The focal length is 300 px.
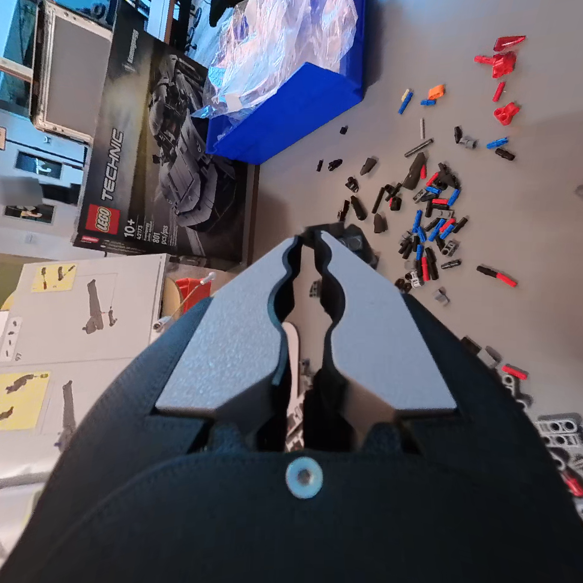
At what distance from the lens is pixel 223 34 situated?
489 mm

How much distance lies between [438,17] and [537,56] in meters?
0.136

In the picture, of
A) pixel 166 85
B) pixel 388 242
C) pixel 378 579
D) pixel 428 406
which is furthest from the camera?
pixel 166 85

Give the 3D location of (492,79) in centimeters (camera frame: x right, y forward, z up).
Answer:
(18.4, 25.2, 19.6)

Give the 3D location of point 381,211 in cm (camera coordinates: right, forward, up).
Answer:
(10.5, 34.0, 9.5)

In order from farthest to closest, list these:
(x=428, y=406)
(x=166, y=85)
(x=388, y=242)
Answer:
(x=166, y=85) > (x=388, y=242) > (x=428, y=406)

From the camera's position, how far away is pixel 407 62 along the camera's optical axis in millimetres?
325

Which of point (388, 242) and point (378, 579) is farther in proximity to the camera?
point (388, 242)

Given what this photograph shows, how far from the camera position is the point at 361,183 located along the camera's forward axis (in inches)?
14.44

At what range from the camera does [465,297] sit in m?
0.260

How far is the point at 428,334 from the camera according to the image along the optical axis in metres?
0.080

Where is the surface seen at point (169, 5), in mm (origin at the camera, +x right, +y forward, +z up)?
(-731, 1719, 1728)

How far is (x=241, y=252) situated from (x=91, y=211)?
246 mm

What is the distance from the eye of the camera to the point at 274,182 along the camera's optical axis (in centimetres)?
53.1

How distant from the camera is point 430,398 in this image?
66mm

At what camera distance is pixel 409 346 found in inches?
3.05

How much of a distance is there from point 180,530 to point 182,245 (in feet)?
1.712

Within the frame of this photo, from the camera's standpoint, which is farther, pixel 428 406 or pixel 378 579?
pixel 428 406

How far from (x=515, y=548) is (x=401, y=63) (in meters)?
0.435

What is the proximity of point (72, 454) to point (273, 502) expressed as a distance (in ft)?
0.130

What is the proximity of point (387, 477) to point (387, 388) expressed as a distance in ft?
0.065

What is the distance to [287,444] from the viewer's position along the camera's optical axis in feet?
1.389
